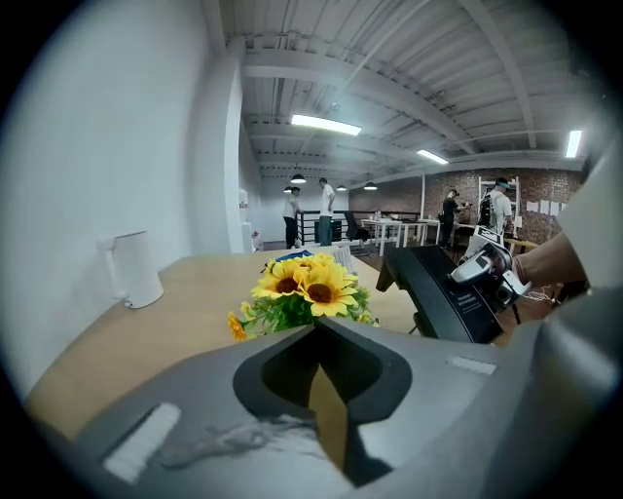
farther from viewpoint the telephone seen at [443, 291] vs the spot at pixel [367, 260]	The spot at pixel [367, 260].
depth to the spot at pixel [367, 204]	5.64 metres.
distance camera to the spot at pixel [351, 145]	3.18 metres.
